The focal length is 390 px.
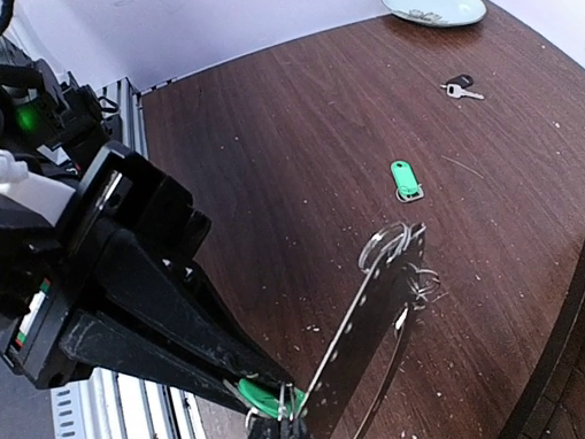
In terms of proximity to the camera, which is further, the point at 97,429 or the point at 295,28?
the point at 295,28

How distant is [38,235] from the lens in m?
0.085

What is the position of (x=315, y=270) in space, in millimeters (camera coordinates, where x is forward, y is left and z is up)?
(372, -22, -49)

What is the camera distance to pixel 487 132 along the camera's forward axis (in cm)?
44.1

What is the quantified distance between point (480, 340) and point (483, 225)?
0.121 m

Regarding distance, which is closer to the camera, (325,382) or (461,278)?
(325,382)

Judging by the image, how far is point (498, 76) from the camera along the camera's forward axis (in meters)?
0.501

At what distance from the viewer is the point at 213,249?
1.319 feet

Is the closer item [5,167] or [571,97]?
[5,167]

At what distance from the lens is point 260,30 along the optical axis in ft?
2.165

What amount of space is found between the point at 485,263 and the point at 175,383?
1.056ft

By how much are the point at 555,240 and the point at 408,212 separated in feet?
0.544

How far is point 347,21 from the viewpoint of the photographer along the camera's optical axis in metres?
0.703

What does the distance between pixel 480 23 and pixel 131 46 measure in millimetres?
623

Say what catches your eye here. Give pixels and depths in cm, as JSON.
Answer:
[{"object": "green key", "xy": [267, 393], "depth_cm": 12.2}]

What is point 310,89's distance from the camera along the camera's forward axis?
0.529 meters

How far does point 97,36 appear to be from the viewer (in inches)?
21.93

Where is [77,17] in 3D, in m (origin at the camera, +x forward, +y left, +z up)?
(0.518, 0.350, 0.336)
